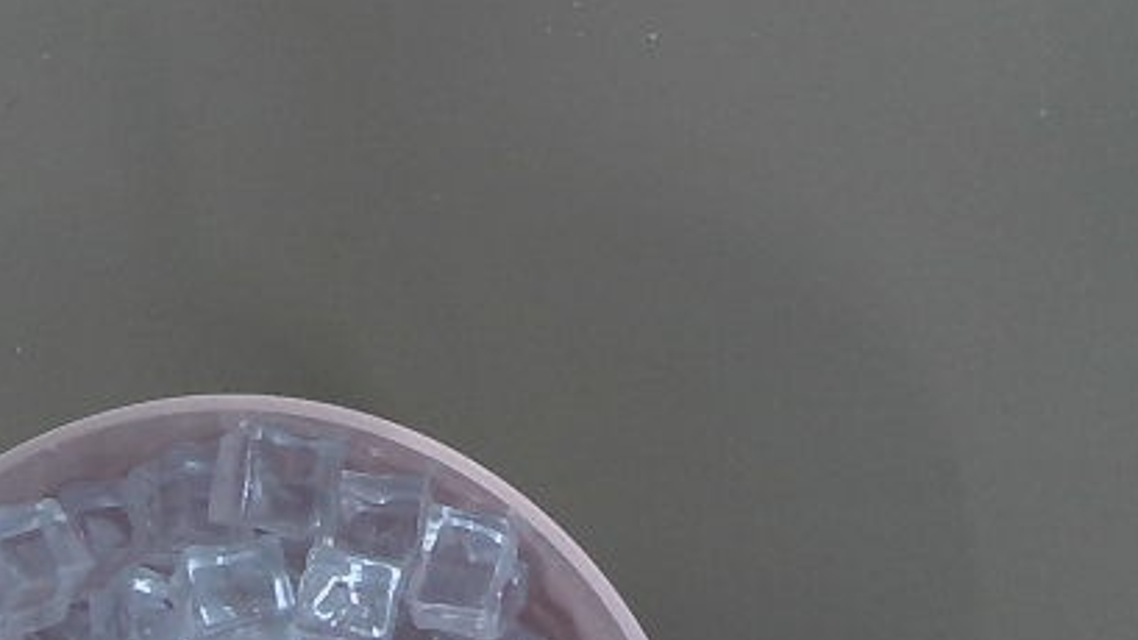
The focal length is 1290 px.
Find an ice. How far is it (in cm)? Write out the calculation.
Pixel: (463, 571)
Opposite edges: (415, 562), (508, 584)
Size in pixels = sqrt((508 - 415)^2 + (584 - 562)^2) = 96 px
Physical size ≈ 2.1 cm
Depth = focal length * physical size / size in pixels = 1290 * 2.1 / 96 = 28.2 cm
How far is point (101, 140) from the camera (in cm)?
38.0
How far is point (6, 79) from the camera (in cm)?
38.4
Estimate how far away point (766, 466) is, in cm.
36.2
